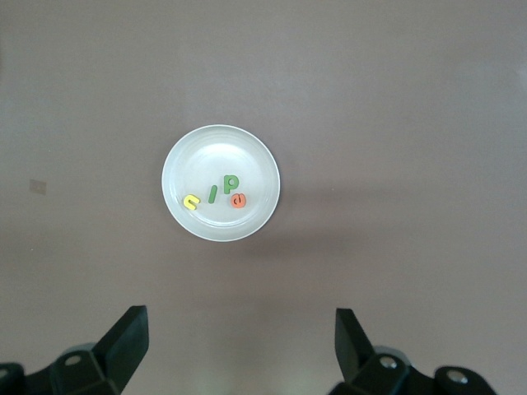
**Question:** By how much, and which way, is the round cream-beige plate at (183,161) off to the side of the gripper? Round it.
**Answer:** The left/right displacement of the round cream-beige plate at (183,161) relative to the tool tip is 0.13 m to the left.

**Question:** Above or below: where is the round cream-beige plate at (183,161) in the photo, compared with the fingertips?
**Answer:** The round cream-beige plate at (183,161) appears above the fingertips in the photo.

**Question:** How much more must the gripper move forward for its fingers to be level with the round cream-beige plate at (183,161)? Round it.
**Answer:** The along-axis distance from the fingertips to the round cream-beige plate at (183,161) works out to 0.40 m.

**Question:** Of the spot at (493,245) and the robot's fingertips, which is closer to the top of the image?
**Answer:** The spot at (493,245) is nearer the top of the image than the robot's fingertips.

